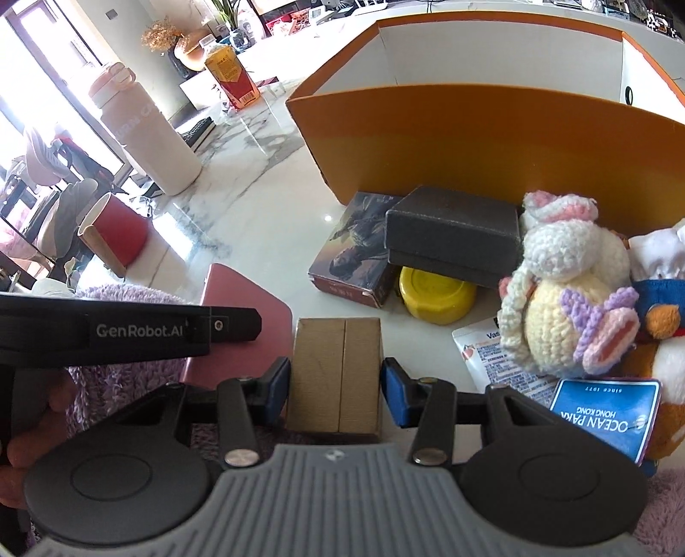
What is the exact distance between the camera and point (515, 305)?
136mm

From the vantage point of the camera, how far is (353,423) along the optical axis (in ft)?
0.389

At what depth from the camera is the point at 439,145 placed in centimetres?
19.4

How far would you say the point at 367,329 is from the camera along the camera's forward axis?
0.139 m

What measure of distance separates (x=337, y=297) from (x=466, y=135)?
0.152 metres

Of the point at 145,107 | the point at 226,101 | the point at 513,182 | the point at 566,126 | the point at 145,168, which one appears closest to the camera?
the point at 566,126

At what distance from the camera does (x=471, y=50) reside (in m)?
0.271

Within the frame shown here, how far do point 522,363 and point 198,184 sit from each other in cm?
49.0

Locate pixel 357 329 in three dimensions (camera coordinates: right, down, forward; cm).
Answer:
(0.8, 1.7, 13.9)

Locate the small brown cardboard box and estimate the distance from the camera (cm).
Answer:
(336, 373), 13.0 cm

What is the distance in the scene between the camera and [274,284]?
0.282 meters

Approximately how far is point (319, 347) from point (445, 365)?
9.7 cm

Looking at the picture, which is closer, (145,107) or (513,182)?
(513,182)

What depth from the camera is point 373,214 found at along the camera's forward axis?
0.248 metres

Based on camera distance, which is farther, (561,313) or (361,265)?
(361,265)

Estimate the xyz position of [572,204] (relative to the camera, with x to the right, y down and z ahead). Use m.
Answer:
(0.109, -0.040, 0.116)

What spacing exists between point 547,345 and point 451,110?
145 millimetres

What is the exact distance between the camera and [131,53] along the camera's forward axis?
1.634 m
